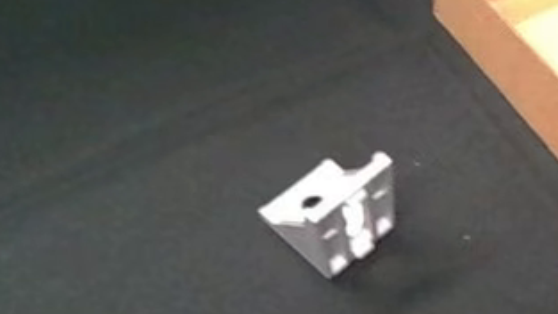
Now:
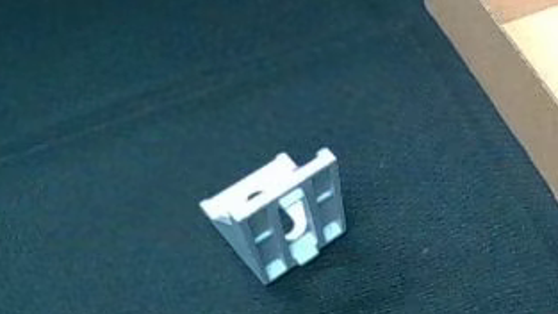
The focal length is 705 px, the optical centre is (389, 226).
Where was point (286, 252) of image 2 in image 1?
[347, 248]
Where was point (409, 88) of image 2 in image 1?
[431, 92]
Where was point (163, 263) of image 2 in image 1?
[231, 267]
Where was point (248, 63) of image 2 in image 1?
[280, 79]
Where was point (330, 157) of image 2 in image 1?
[387, 161]
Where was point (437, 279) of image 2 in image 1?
[481, 261]
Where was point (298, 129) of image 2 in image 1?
[336, 136]
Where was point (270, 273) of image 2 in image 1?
[333, 268]
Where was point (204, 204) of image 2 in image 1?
[262, 210]
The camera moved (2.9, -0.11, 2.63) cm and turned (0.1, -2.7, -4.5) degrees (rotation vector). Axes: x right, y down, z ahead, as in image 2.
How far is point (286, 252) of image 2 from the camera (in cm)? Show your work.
Match in image 1: (347, 248)
Lens distortion: small
Corrected for the turn = (347, 248) rotated by (-0.1, 2.7, 4.5) degrees = (379, 247)
Shift in x = 379 - 286 = 93 px
Pixels from centre = 379 - 389 = -10 px
Depth = (focal length * move right - pixels from centre * move ahead) / shift = (705 * 2.9 - (-10) * 2.63) / 93 = (2044.5 - (-26.3)) / 93 = 2070.8 / 93 = 22.3 cm
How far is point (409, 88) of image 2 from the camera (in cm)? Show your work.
Match in image 1: (431, 92)
Lens distortion: small
Corrected for the turn = (431, 92) rotated by (-0.1, 2.7, 4.5) degrees = (475, 98)
Shift in x = 475 - 409 = 66 px
Pixels from centre = 475 - 389 = 86 px
Depth = (focal length * move right - pixels from centre * move ahead) / shift = (705 * 2.9 - 86 * 2.63) / 66 = (2044.5 - 226.18) / 66 = 1818.32 / 66 = 27.6 cm
